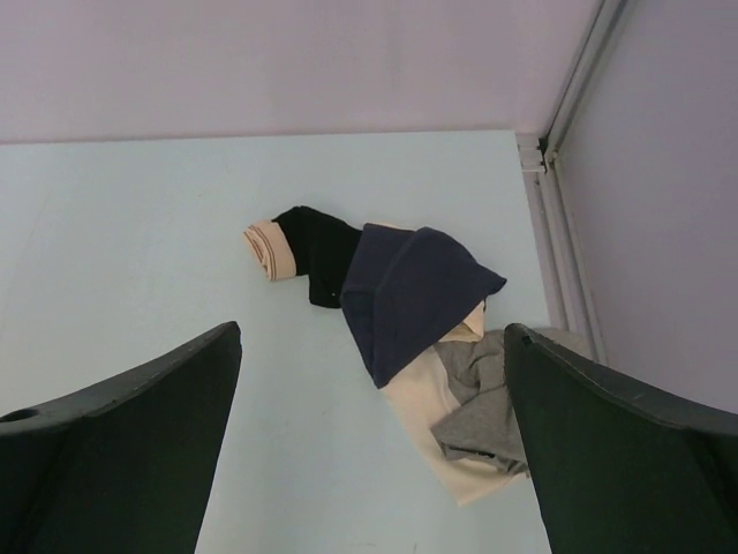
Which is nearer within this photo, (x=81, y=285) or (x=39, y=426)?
(x=39, y=426)

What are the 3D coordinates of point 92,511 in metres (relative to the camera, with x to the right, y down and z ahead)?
(-0.046, 0.038, 0.072)

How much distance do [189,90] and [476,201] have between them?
40.2cm

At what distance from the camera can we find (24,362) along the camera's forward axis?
0.529 metres

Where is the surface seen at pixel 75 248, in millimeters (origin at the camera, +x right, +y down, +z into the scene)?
(-400, -42, 597)

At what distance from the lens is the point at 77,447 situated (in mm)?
68

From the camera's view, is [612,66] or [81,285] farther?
[81,285]

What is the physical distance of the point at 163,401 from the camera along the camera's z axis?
0.310 feet

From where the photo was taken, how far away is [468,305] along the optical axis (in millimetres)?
483

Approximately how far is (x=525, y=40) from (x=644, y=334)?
358mm

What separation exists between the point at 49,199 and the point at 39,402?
29.9cm

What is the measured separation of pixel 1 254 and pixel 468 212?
626 mm

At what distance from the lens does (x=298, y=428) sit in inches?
18.72

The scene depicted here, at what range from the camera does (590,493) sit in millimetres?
89

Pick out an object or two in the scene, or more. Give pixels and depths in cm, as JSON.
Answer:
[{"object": "beige roll", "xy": [263, 248], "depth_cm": 53.7}, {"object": "metal post", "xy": [554, 231], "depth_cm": 58.0}, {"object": "navy garment", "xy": [415, 300], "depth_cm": 49.8}, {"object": "plain grey garment", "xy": [490, 404], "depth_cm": 44.5}, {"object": "cream cloth", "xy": [436, 459], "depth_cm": 44.9}]

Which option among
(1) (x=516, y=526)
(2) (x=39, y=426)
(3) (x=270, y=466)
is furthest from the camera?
(3) (x=270, y=466)

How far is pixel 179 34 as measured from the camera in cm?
51.5

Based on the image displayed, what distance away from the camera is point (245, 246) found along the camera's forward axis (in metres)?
0.581
